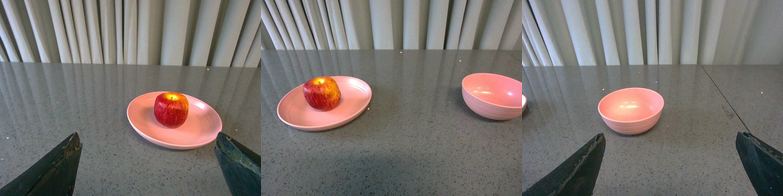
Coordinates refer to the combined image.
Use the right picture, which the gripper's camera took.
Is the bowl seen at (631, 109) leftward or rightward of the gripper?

left

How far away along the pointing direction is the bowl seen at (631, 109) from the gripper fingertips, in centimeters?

24.9

